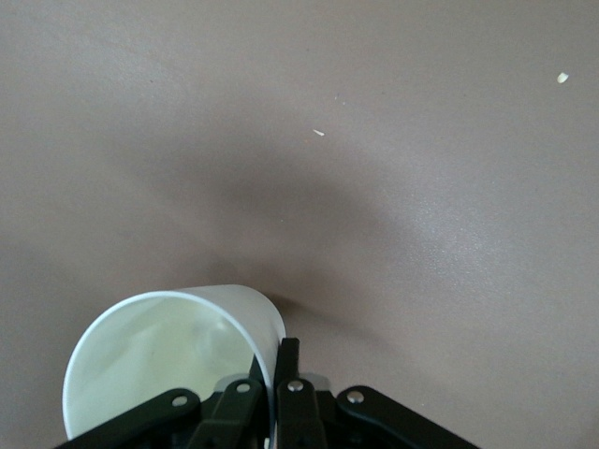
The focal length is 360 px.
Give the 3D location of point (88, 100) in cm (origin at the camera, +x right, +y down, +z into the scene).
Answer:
(-12.8, -7.5, 21.5)

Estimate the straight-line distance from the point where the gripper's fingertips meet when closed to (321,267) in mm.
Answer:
57

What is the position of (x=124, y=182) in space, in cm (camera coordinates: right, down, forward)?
(-10.6, -2.6, 21.5)

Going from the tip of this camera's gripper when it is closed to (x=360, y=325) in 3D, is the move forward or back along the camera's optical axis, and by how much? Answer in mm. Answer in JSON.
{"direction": "forward", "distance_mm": 38}

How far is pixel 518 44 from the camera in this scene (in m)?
0.183

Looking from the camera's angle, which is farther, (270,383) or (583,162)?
(583,162)

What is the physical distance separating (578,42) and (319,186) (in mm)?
147

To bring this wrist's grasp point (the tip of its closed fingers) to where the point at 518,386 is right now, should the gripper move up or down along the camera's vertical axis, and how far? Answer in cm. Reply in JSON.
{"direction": "down", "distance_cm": 2.7}

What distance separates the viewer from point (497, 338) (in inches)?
7.57

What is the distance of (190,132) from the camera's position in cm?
20.8

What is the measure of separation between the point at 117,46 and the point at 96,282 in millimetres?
142

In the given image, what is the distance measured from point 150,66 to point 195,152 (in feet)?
0.186

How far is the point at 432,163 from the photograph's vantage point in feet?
0.628

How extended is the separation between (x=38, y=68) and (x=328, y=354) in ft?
0.799

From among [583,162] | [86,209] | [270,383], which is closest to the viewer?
[270,383]

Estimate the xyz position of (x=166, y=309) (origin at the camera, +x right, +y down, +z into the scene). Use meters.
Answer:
(-0.068, 0.042, 0.181)

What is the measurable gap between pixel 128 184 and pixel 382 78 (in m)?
0.158

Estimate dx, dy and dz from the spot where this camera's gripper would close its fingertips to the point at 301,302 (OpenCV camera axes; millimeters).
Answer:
(11, -16, 42)

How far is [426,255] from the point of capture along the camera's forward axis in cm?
19.5

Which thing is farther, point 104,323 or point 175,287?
point 175,287

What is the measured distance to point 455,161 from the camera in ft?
0.623

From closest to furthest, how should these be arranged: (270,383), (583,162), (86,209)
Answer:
1. (270,383)
2. (583,162)
3. (86,209)

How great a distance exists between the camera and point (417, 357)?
0.198 metres

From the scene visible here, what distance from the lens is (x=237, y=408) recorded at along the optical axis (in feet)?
0.343

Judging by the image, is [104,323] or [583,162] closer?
[104,323]

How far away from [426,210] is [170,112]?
154mm

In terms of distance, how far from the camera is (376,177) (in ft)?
0.642
